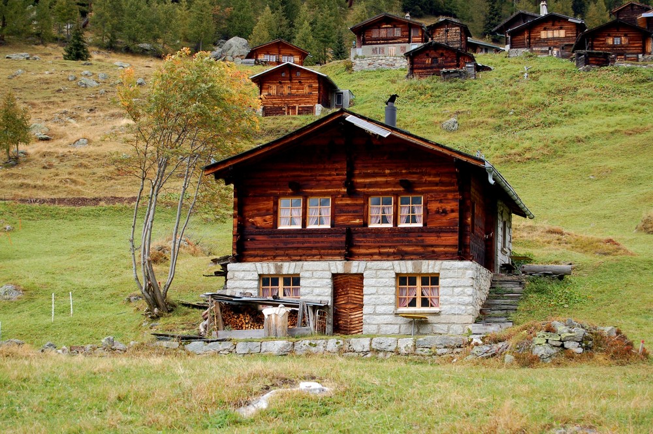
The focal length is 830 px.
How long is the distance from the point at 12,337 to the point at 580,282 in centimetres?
1969

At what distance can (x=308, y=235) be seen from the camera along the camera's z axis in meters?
26.5

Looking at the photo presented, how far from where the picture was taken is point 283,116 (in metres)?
78.2

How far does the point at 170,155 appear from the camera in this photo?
95.6ft

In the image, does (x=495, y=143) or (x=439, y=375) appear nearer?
(x=439, y=375)

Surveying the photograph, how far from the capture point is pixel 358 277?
2603 centimetres

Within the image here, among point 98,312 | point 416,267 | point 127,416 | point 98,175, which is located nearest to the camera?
point 127,416

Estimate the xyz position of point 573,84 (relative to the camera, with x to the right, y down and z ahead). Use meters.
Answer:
(22.97, -12.35, 77.62)

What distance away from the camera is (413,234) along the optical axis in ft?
84.3

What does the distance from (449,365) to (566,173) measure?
3950 centimetres

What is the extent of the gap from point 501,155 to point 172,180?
24393 mm

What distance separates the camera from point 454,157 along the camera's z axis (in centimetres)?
2448

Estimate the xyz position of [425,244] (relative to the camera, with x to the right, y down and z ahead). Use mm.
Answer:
(3038, 842, 25578)

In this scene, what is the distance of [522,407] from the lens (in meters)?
13.3

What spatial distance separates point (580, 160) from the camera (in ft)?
191

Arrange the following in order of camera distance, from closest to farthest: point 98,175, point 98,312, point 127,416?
point 127,416 → point 98,312 → point 98,175

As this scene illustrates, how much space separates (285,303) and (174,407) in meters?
10.7

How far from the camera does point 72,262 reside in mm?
38500

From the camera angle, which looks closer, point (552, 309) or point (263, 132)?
point (552, 309)

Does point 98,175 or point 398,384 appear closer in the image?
point 398,384

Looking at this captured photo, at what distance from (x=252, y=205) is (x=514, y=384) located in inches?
532

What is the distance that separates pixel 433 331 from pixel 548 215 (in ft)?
82.4

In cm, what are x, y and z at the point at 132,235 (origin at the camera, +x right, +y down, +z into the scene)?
(-678, 64, 2908)
